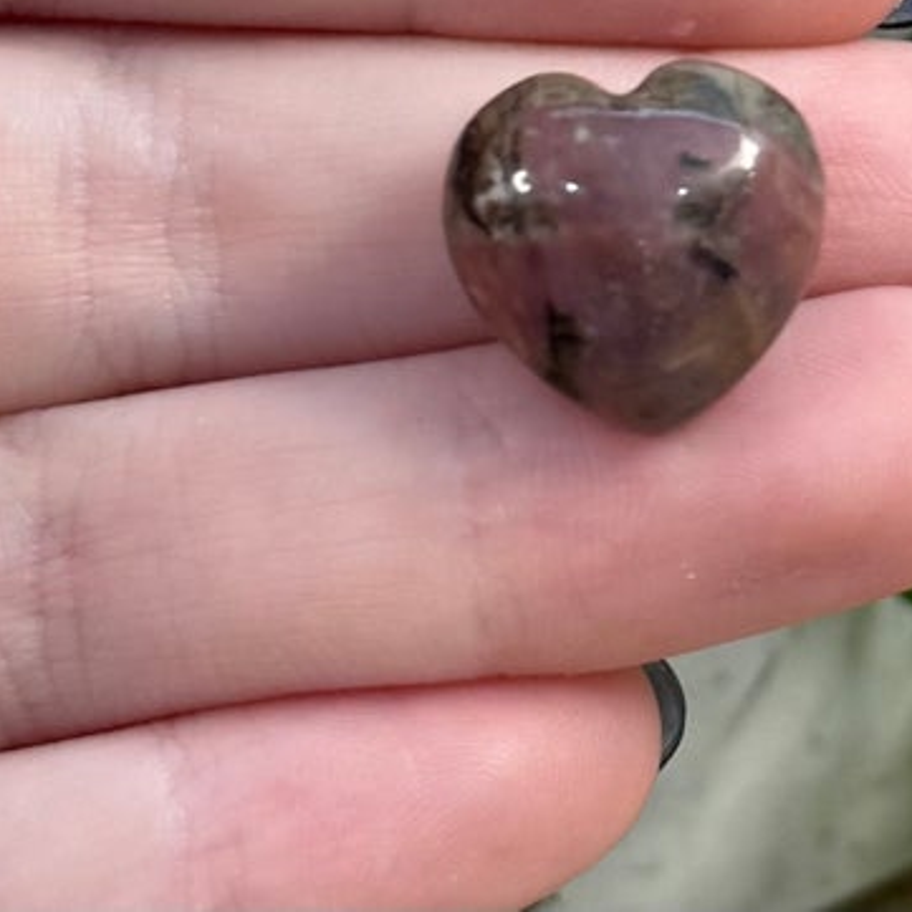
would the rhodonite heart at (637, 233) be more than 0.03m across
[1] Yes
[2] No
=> 2
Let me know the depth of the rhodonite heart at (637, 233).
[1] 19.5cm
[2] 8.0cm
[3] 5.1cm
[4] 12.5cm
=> 4
